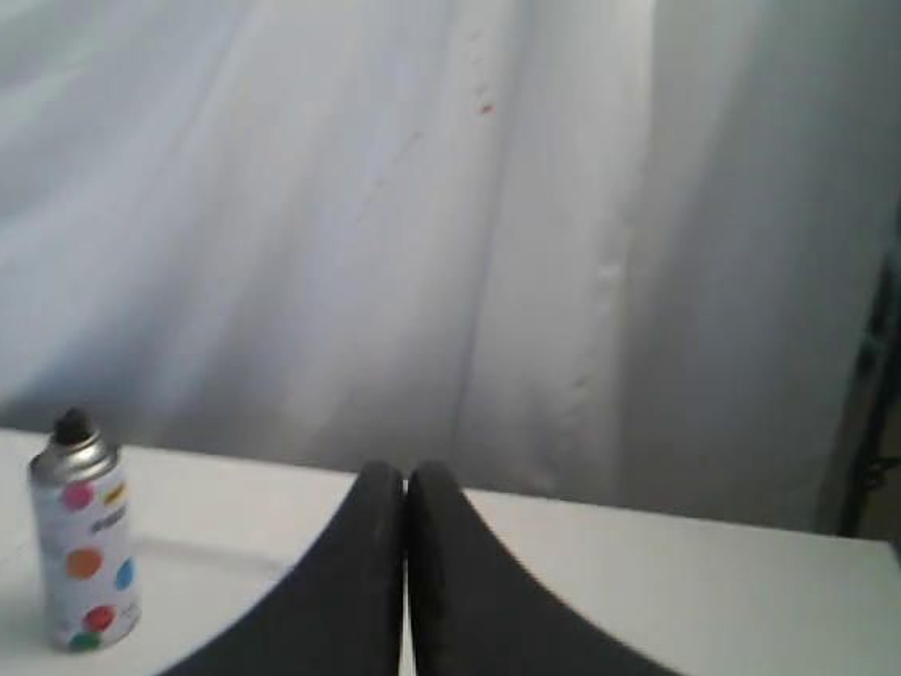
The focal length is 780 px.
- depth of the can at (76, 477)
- 491 millimeters
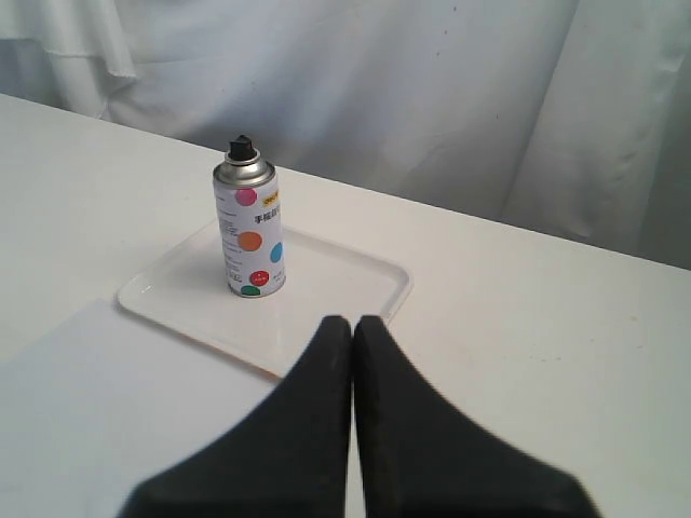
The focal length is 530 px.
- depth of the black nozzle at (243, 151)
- 465 millimeters
